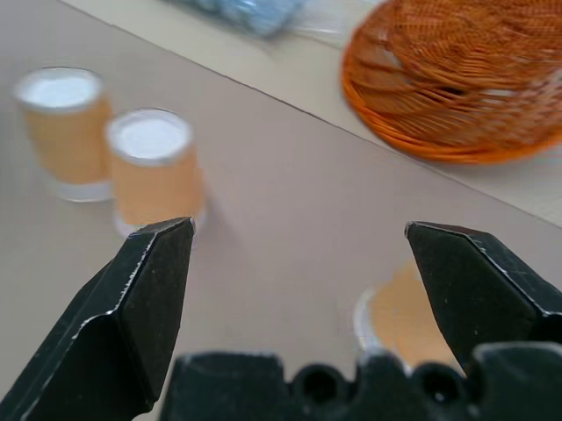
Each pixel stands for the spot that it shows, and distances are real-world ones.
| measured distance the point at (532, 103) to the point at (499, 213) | 11.6 centimeters |
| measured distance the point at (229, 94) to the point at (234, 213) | 17.5 centimeters |
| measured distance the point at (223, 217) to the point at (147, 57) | 26.4 centimeters |
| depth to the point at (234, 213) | 28.9 centimeters |
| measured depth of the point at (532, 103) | 34.1 centimeters |
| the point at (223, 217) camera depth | 28.5 centimeters |
